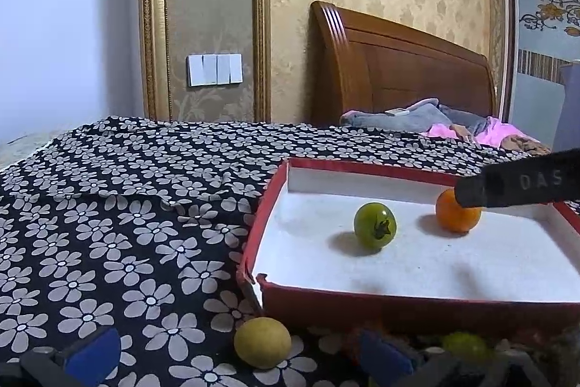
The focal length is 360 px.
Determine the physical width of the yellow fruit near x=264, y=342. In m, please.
About 0.026 m across.
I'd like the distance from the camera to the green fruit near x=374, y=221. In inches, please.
It's 9.8 in away.
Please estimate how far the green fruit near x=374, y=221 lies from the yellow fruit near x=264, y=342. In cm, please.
roughly 13.5 cm
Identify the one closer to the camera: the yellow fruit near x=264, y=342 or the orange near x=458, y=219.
It's the yellow fruit.
